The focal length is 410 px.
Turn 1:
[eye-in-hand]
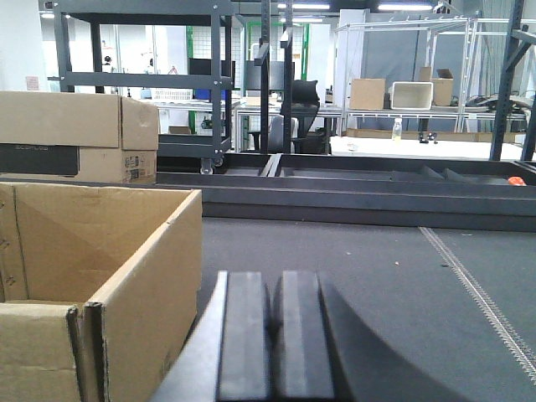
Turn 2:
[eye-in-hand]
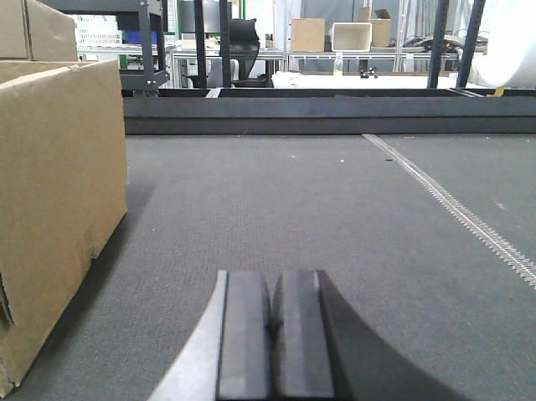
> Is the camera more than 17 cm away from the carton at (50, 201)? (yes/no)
Yes.
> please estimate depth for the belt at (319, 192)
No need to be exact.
62 cm.
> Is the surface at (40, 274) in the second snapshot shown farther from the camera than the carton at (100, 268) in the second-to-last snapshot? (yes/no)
No.
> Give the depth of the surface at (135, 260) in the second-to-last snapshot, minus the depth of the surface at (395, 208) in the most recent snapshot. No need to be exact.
-21 cm.
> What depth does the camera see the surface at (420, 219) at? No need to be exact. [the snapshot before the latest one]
99 cm.
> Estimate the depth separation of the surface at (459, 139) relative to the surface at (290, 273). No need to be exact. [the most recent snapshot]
79 cm.
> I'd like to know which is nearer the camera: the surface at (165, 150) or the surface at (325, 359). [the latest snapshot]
The surface at (325, 359).
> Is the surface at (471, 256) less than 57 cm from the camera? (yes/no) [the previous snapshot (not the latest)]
No.
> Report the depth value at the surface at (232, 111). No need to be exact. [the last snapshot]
93 cm.
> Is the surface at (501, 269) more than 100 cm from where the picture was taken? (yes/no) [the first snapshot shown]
No.
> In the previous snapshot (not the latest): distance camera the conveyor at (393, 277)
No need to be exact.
75 cm.
